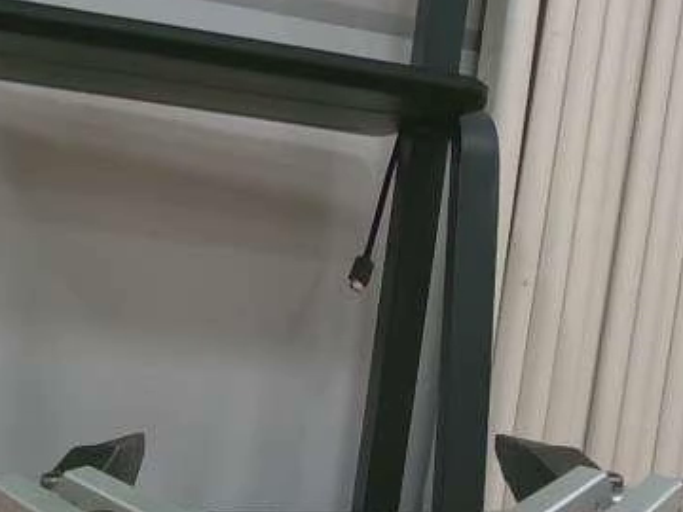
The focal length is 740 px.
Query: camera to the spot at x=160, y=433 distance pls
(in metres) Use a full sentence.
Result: The camera sees the spot at x=160, y=433 at a depth of 0.860 metres.
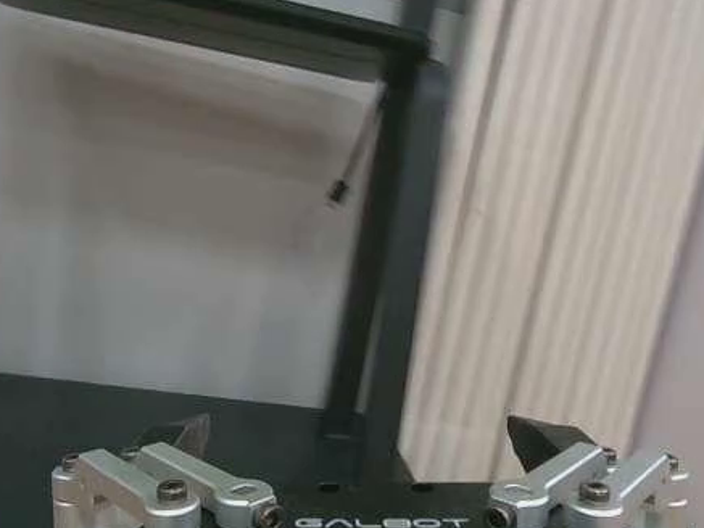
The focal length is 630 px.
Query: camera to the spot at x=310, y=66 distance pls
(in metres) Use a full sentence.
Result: The camera sees the spot at x=310, y=66 at a depth of 0.779 metres.
